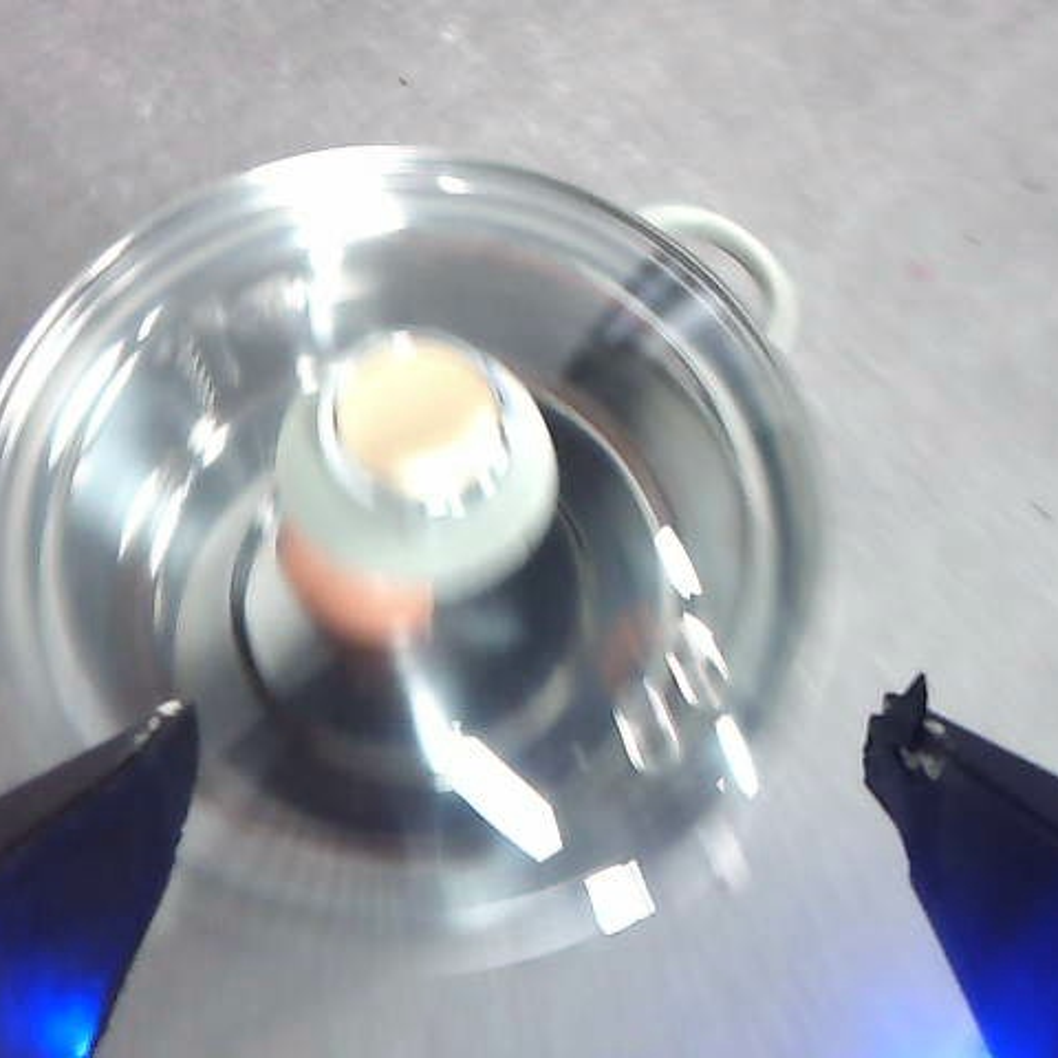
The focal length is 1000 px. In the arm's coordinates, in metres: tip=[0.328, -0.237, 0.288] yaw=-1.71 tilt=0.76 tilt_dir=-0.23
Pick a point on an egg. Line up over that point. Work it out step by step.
Egg: at (351, 591)
Going straight down, the gripper lands at: (480, 882)
Error right in the picture ≈ -0.039 m
Error up in the picture ≈ 0.064 m
Picture right, in the arm's axes = (cos(yaw), sin(yaw)) = (cos(-1.71), sin(-1.71)) = (-0.139, -0.990)
Picture up, in the arm's axes = (-sin(yaw), cos(yaw)) = (0.990, -0.139)
Move = error right × picture right + error up × picture up = -0.039 × (-0.139, -0.990) + 0.064 × (0.990, -0.139) = (0.069, 0.030) m
Target = tip + move = (0.328, -0.237) + (0.069, 0.030) = (0.397, -0.207) m
Distance to move = √(0.069² + 0.030²) = 0.075 m
Already lined up (within 0.02 m)? 0.075 ≥ 0.02, so no
